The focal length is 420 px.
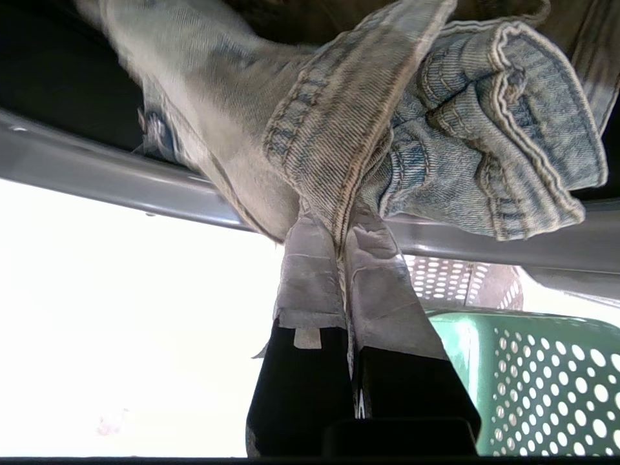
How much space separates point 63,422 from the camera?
0.69 metres

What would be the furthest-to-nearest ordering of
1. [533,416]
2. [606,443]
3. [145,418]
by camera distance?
[145,418] → [533,416] → [606,443]

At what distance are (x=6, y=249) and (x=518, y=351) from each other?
2.795 feet

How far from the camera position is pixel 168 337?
2.313 feet

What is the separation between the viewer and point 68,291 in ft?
2.32

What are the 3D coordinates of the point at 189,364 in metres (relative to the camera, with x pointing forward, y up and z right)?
(0.702, -0.224, -0.205)

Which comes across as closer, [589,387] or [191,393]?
[589,387]

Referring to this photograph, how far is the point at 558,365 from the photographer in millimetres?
525

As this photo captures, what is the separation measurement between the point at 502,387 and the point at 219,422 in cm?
45.9

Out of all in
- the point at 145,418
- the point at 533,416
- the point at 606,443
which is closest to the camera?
the point at 606,443

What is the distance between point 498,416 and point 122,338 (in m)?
0.62

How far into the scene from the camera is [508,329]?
0.62m

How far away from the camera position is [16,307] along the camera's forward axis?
0.70 meters

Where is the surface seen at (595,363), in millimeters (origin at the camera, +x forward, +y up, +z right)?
(465, -146, 318)

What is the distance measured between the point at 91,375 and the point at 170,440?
0.574 feet

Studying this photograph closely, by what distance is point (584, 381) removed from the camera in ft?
1.58

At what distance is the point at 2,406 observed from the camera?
69.3 centimetres

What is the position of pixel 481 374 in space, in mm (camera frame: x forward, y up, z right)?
(660, -225, 270)

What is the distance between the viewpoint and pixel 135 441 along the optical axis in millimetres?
692

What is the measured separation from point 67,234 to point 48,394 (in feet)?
0.91

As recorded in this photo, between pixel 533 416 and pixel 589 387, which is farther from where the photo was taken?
pixel 533 416

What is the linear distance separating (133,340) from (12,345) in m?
0.21

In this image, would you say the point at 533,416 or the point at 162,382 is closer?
the point at 533,416
